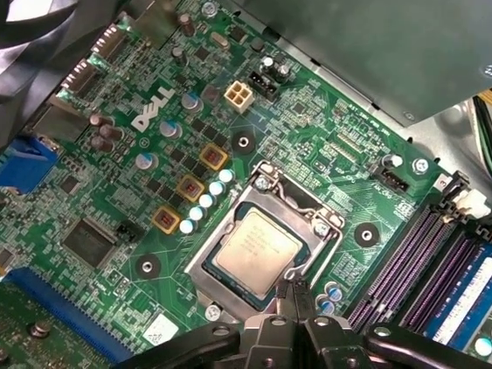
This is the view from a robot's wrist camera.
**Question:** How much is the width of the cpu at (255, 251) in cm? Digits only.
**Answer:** 3.0

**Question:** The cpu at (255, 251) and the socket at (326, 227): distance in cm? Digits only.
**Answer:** 3.7

